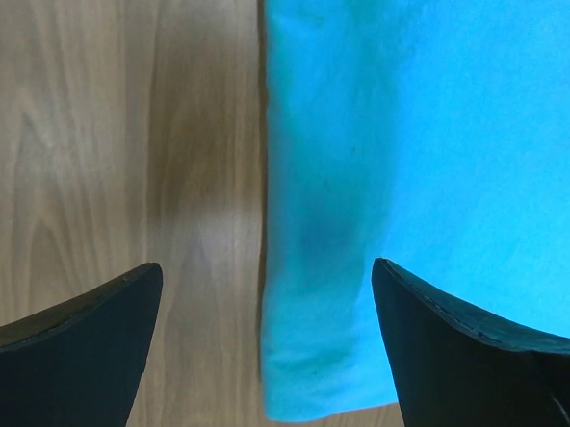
Prompt: The spot at pixel [218, 42]: more than 8 cm from the lens or not? Reply YES or NO.
Response: YES

Prompt: Is the spot at pixel [98, 153] less than 9 cm from the camera? Reply YES or NO.
Response: NO

Prompt: Which one is less deep in the scene, the spot at pixel [254, 62] or the spot at pixel [221, 228]?
Response: The spot at pixel [254, 62]

Prompt: Give me the depth of the t-shirt at pixel [412, 160]. In centimetres, please.
Response: 16.4 cm

Prompt: The spot at pixel [254, 62] is how far from the t-shirt at pixel [412, 160]? In centimetres, please.
Response: 7.8 cm

Prompt: Distance from the spot at pixel [60, 208] to the spot at pixel [98, 153]? In centimetres, please.
Response: 3.1 cm

